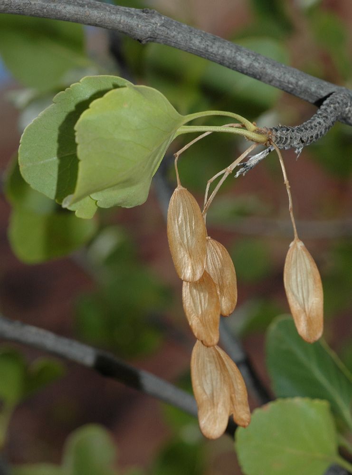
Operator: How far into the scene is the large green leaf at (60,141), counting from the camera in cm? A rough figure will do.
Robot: around 13 cm
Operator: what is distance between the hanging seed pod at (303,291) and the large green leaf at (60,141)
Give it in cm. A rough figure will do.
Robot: around 5 cm
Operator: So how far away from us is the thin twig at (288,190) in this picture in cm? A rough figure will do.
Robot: around 13 cm
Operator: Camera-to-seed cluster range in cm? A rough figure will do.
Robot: around 13 cm
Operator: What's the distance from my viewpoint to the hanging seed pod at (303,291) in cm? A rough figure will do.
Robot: around 13 cm
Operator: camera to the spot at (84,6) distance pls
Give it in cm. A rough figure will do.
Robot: around 12 cm
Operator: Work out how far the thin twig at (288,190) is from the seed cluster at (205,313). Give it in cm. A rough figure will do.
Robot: around 3 cm
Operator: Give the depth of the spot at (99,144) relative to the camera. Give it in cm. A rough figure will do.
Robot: around 12 cm
